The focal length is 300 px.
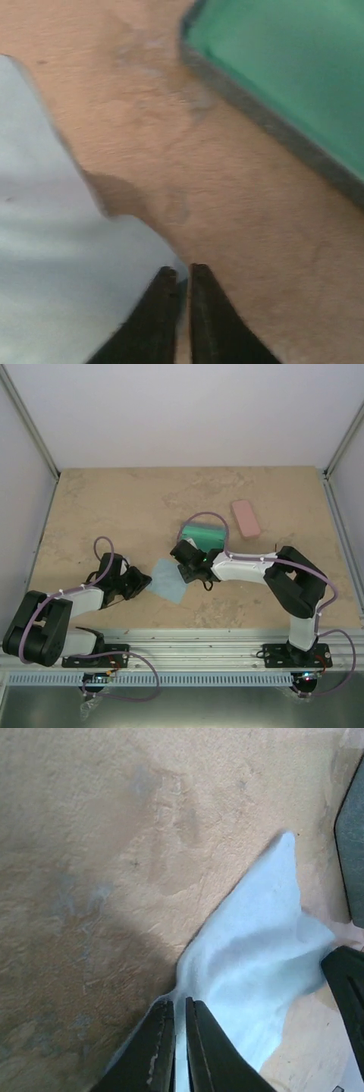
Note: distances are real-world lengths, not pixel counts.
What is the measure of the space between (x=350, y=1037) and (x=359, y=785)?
0.154 metres

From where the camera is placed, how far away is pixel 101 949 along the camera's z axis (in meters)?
0.072

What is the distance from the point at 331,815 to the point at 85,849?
158 mm

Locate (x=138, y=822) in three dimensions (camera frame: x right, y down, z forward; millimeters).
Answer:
(-10, -21, 71)

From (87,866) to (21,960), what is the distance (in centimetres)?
2.3

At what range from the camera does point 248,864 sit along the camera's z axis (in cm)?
11.5

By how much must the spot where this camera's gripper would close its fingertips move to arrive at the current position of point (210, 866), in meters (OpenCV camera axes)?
(0.010, -0.048, 0.002)

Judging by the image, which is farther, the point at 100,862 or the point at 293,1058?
the point at 293,1058

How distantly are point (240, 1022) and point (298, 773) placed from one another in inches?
4.59

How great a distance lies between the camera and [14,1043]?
0.200 feet

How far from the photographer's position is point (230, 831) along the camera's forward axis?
10.1cm

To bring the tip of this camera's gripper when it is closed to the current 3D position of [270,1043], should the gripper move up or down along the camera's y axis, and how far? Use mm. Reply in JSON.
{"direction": "down", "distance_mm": 50}

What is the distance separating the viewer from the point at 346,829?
175mm

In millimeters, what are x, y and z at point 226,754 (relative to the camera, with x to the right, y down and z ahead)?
(13, -47, 89)

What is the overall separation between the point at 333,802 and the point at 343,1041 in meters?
0.467

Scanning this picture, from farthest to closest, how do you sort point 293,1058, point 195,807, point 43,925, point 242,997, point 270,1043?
1. point 293,1058
2. point 270,1043
3. point 242,997
4. point 195,807
5. point 43,925

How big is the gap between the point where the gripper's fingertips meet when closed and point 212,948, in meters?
0.027

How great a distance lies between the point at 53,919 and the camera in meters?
0.061

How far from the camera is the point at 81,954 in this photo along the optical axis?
0.068 metres

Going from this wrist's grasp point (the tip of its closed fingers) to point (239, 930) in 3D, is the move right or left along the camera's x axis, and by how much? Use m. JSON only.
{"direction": "right", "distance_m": 0.024}

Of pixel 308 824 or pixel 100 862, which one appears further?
pixel 308 824

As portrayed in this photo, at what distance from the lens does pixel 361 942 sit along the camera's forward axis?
370mm

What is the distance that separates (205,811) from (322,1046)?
0.358m

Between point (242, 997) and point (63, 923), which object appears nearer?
point (63, 923)

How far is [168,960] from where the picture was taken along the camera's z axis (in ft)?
0.304

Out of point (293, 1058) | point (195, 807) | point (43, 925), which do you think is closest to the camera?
point (43, 925)

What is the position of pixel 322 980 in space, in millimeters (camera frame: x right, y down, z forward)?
(106, 54, 225)
